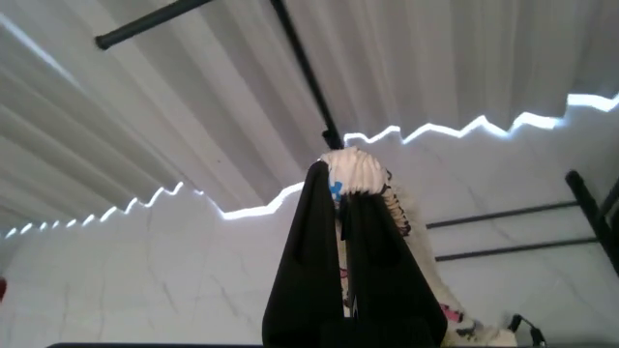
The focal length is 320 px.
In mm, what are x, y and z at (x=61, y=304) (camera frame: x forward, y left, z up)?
(1729, 1374, -713)

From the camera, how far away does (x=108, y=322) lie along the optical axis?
1552 mm

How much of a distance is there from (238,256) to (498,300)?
1086 millimetres

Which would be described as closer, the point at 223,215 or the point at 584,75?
the point at 584,75

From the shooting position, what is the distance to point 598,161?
1193 mm

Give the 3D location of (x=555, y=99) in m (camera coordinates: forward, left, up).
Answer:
(1.358, -1.071, 0.337)

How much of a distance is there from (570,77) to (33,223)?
321.5 cm

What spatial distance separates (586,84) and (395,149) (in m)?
0.812

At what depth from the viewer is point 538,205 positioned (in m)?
1.185

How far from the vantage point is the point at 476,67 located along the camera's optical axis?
1.327 m

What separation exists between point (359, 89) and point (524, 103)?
0.742 metres

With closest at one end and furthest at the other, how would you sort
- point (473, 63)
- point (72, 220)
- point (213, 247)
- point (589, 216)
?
1. point (589, 216)
2. point (473, 63)
3. point (213, 247)
4. point (72, 220)

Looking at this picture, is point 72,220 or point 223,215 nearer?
point 223,215

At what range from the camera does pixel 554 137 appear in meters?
1.310

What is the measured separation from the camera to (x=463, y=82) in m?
1.381

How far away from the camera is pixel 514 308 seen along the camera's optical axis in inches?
40.57

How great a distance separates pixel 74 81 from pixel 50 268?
1328 mm

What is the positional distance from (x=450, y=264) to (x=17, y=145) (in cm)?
206.6

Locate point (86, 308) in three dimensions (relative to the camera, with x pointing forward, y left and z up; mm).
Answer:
(1648, 1175, -700)

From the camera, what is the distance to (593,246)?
1.048 m

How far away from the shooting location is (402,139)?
1591 mm

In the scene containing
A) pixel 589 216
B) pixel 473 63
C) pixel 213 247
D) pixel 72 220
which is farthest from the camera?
pixel 72 220

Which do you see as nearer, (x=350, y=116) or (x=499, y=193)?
(x=499, y=193)
